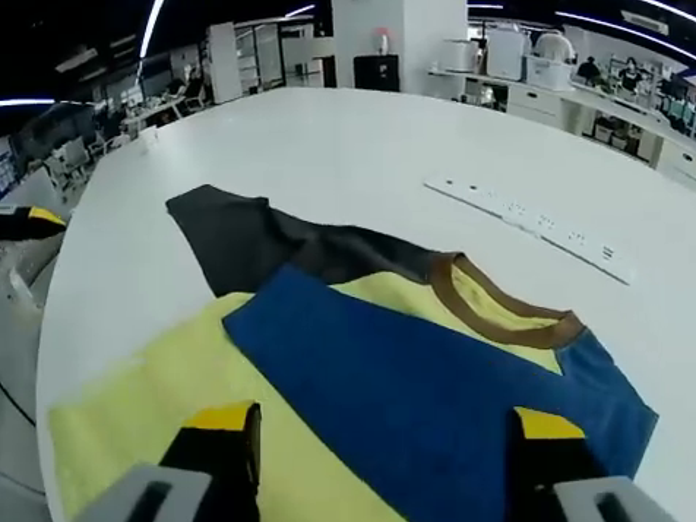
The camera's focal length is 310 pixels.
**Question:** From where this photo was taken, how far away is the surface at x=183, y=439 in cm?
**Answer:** 7.4 cm.

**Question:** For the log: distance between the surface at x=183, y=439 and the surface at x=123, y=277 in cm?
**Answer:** I get 32.6 cm.

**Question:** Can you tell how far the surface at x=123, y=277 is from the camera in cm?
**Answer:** 30.7 cm.

